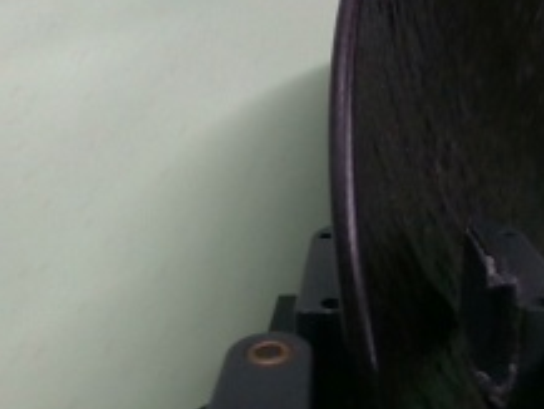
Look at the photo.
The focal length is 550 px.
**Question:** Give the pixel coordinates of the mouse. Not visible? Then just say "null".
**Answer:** null

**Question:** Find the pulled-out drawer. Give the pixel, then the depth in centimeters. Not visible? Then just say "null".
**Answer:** null

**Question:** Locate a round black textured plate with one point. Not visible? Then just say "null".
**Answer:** [465, 116]

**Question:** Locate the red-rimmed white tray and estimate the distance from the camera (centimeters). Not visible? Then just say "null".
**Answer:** null

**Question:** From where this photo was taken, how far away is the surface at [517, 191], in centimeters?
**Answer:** about 15.7 cm

